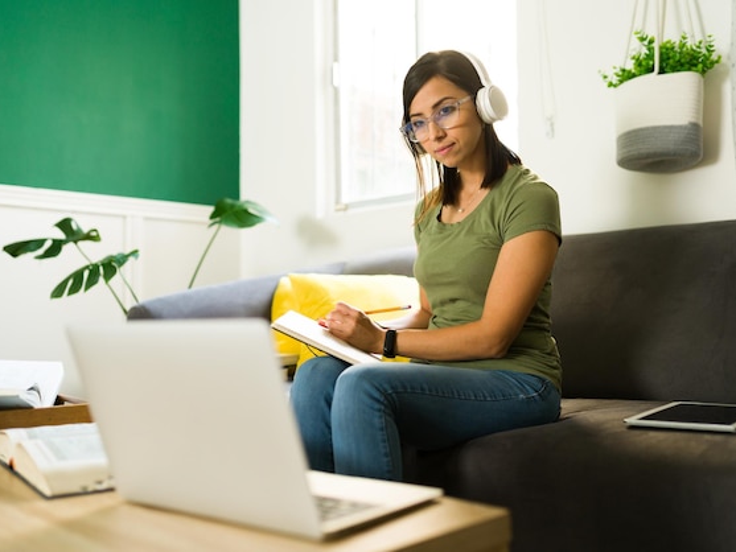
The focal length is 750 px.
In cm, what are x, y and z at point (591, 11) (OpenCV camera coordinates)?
(68, -81, 228)

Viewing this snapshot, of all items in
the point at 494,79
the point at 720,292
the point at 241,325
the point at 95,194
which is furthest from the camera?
the point at 95,194

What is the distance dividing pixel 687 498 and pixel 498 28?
202 cm

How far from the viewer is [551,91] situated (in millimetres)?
2385

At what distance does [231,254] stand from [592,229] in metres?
2.01

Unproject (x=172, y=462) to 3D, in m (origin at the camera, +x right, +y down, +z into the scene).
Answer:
(-0.18, 0.17, 0.68)

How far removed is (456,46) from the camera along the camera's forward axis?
2846 mm

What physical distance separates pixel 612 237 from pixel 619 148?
0.26 meters

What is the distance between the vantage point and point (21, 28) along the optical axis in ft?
9.99

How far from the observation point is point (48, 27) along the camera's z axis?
312 cm

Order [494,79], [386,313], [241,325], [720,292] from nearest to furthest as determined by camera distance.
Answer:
1. [241,325]
2. [720,292]
3. [386,313]
4. [494,79]

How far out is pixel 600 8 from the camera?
2250 millimetres

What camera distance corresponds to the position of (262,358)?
21.5 inches

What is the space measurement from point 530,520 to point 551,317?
2.62ft

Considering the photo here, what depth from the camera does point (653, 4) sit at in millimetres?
2104

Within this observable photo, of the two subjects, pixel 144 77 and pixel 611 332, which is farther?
pixel 144 77

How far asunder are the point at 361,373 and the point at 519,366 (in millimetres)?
328

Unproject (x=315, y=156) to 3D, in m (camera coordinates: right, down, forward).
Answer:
(-0.24, -0.54, 3.34)

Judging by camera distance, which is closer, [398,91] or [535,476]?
[535,476]

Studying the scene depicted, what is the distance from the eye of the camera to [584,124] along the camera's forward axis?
2.30 metres

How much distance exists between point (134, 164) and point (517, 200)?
2426 millimetres

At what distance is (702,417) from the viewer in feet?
4.29

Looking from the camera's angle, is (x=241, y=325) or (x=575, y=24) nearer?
(x=241, y=325)
